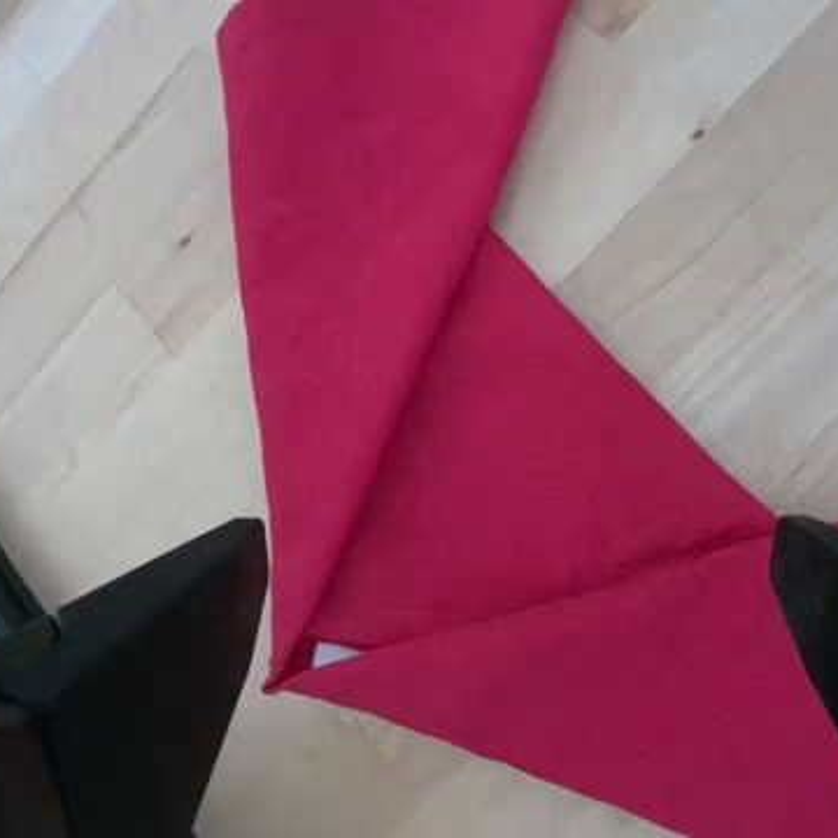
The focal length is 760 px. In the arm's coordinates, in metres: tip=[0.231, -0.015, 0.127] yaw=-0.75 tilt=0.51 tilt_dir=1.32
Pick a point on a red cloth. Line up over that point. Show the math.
Red cloth: pixel (522, 543)
Spot straight below the gripper: (601, 525)
Error right in the image ≈ -0.026 m
Error up in the image ≈ -0.006 m
Image right, in the arm's axes = (cos(yaw), sin(yaw)) = (cos(-0.75), sin(-0.75)) = (0.732, -0.682)
Image up, in the arm's axes = (-sin(yaw), cos(yaw)) = (0.682, 0.732)
Move = error right × image right + error up × image up = -0.026 × (0.732, -0.682) + (-0.006) × (0.682, 0.732) = (-0.023, 0.013) m
Goal = tip + move = (0.231, -0.015) + (-0.023, 0.013) = (0.208, -0.002) m
Length of the move = √((-0.023)² + 0.013²) = 0.026 m
Already lined up (within 0.02 m)? 0.026 ≥ 0.02, so no
